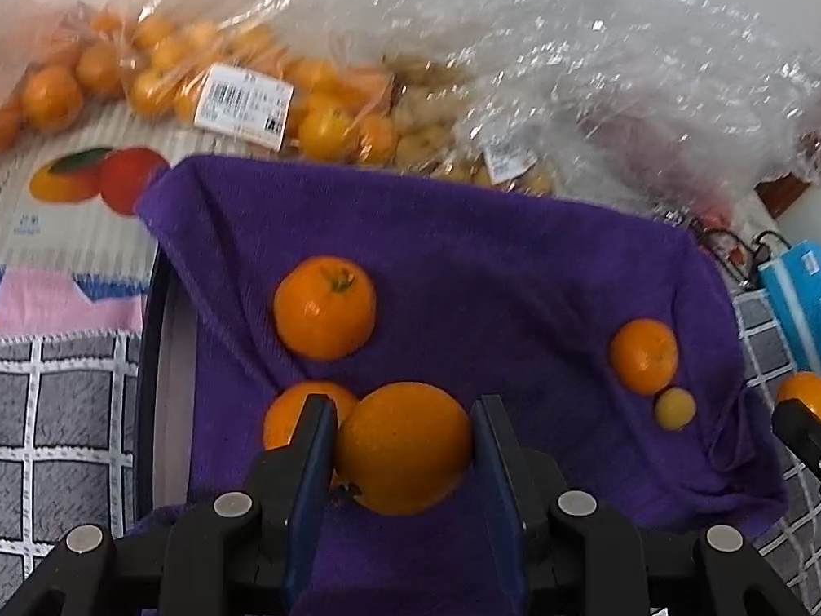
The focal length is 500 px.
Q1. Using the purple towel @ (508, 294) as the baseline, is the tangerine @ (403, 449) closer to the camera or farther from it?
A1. Closer.

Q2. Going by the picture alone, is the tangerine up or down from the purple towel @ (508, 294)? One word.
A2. Down.

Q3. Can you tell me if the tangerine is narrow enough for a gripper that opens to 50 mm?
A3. Yes.

